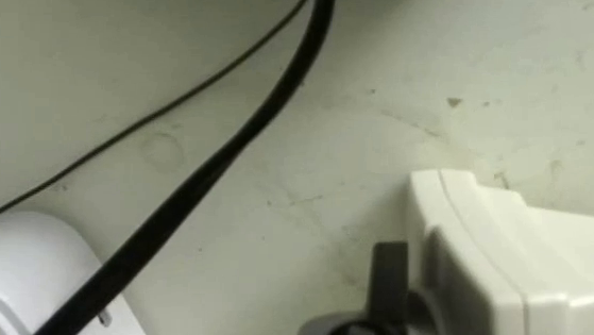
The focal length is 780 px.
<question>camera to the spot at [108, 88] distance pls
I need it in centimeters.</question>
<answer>19.4 centimeters</answer>
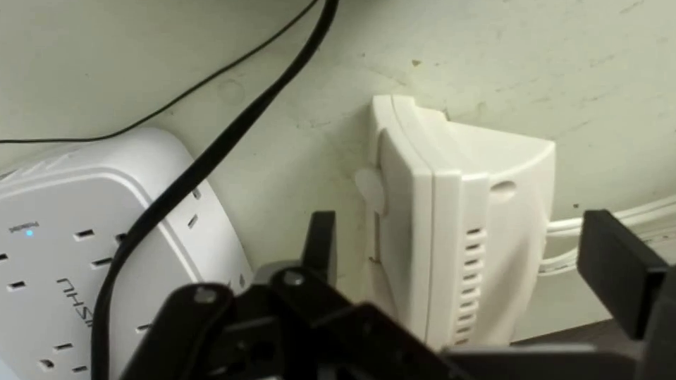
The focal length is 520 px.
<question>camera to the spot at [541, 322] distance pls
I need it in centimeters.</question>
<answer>24.1 centimeters</answer>
